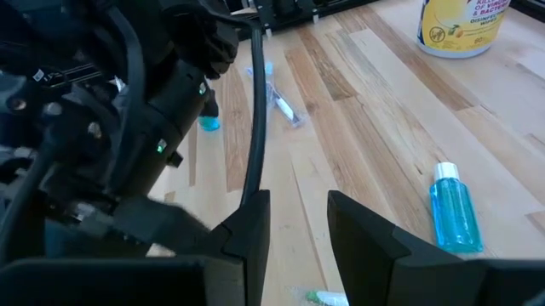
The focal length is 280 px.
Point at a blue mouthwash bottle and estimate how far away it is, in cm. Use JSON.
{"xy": [455, 219], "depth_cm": 25.2}
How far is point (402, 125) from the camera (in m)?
0.364
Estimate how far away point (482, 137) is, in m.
0.325
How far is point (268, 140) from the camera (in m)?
0.398
